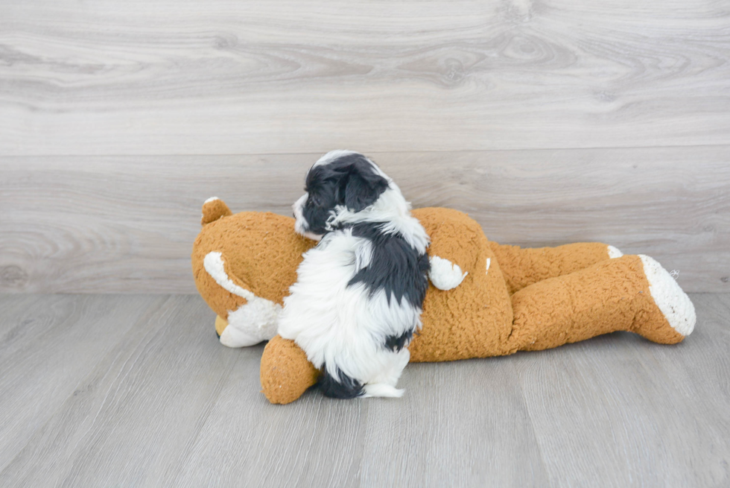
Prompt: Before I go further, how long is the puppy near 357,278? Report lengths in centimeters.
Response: 24.2 cm end to end.

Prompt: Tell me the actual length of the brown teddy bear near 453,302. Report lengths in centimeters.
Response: 53.8 cm.

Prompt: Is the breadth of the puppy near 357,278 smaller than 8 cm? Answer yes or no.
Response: no

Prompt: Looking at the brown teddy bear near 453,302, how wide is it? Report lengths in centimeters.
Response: About 16.2 cm.

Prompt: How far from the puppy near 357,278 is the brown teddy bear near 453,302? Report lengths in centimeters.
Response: Looks like 12.4 cm.

